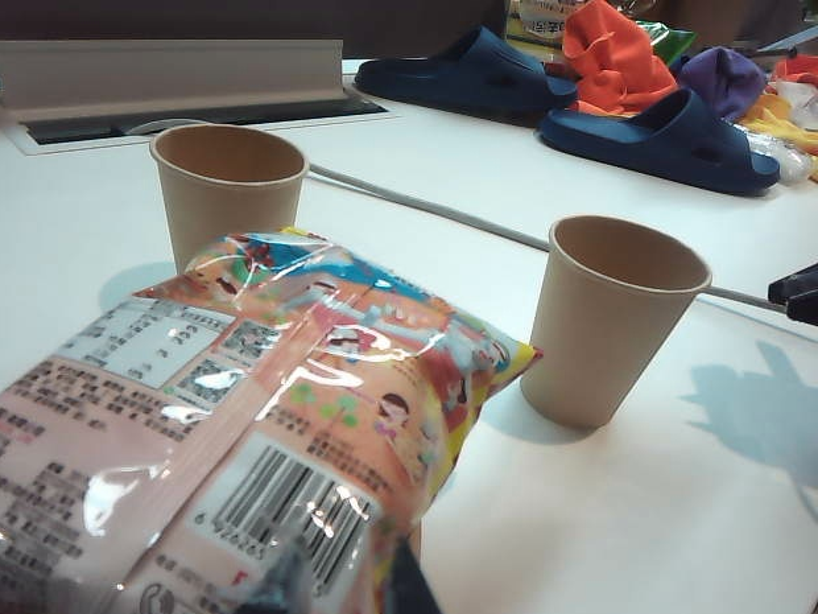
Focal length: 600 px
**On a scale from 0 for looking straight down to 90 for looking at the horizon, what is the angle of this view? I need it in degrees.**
56

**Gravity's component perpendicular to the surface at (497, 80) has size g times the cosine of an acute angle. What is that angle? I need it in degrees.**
80

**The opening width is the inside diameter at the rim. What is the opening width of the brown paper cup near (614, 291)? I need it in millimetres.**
70

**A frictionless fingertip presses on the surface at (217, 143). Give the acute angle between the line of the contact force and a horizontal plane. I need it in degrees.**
18

